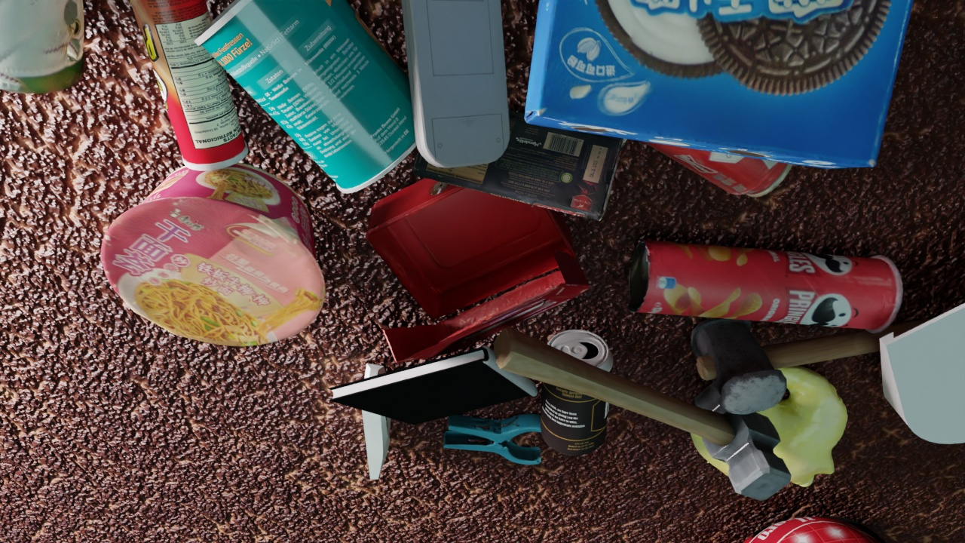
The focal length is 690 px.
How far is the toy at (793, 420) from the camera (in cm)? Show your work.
Endpoints: (691, 434), (843, 434)
Physical span ≈ 16.9 cm
Span in pixels = 843 - 691 = 152 px
Distance = focal length × physical span / span in pixels = 690 × 16.9 / 152 = 76.7 cm
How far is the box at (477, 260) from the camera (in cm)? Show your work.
Endpoints: (382, 330), (573, 248)
Physical span ≈ 18.1 cm
Span in pixels = √((573 - 382)² + (330 - 248)²) = 208 px
Distance = focal length × physical span / span in pixels = 690 × 18.1 / 208 = 60.0 cm
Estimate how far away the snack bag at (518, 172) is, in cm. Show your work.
Endpoints: (416, 156), (607, 203)
Physical span ≈ 15.2 cm
Span in pixels = √((607 - 416)² + (203 - 156)²) = 197 px
Distance = focal length × physical span / span in pixels = 690 × 15.2 / 197 = 53.2 cm
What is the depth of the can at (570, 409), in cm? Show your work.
Endpoints: (581, 330), (570, 455)
Physical span ≈ 13.2 cm
Span in pixels = √((581 - 570)² + (455 - 330)²) = 125 px
Distance = focal length × physical span / span in pixels = 690 × 13.2 / 125 = 72.9 cm
